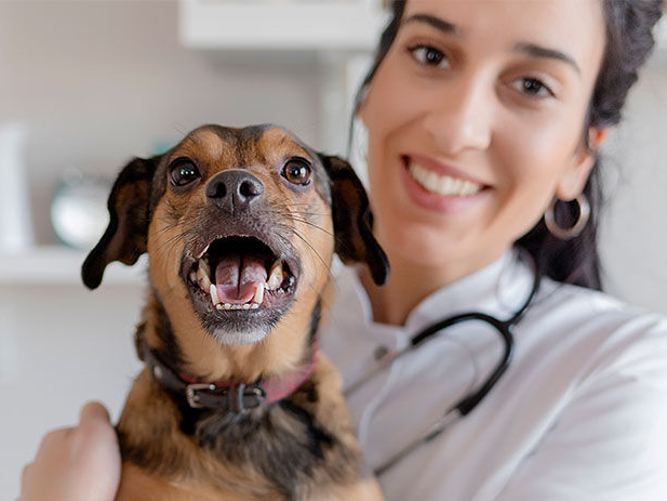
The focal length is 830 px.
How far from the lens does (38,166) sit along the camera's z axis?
2.36 meters

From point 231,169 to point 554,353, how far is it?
54cm

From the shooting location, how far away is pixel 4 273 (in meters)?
2.06

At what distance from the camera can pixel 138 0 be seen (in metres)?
2.32

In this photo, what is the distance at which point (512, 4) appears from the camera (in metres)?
1.08

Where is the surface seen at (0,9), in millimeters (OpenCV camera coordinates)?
(-932, -676, 2340)

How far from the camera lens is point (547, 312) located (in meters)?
1.26

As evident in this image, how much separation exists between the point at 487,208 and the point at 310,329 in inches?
12.3

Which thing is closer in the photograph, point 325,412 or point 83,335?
point 325,412

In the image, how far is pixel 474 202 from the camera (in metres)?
1.16

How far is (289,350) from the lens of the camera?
1034 millimetres

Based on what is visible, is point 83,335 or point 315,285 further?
point 83,335

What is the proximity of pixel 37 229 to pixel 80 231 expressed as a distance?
0.68 feet

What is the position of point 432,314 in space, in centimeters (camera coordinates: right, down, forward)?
(15, 10, 128)

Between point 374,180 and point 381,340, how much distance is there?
9.8 inches

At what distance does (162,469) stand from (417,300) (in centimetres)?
56

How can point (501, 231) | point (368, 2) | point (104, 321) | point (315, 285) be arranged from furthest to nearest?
point (104, 321) > point (368, 2) > point (501, 231) > point (315, 285)

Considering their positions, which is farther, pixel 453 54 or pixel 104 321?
pixel 104 321

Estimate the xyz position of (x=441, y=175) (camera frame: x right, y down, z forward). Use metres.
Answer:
(0.15, -0.10, 1.15)

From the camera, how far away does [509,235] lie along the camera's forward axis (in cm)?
126

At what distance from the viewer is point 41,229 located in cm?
235

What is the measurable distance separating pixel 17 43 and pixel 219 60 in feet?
2.01

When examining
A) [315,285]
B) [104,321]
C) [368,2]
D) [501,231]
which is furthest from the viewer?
[104,321]
